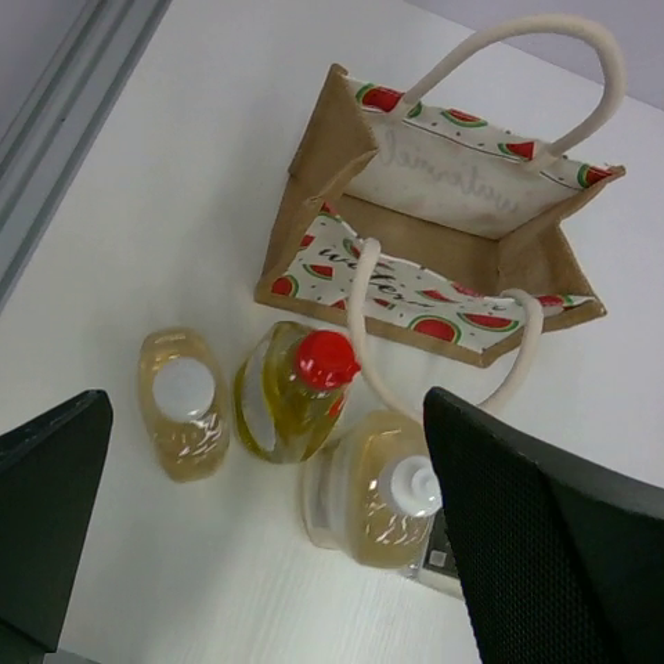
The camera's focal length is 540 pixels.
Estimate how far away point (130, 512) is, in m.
0.414
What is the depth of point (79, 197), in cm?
48.0
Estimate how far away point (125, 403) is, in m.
0.436
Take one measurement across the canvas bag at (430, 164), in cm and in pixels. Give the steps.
Real span ≈ 21.1 cm
Edges: (307, 129), (582, 207)
Span in the image = √((582 - 307)² + (207 - 129)²) = 286 px
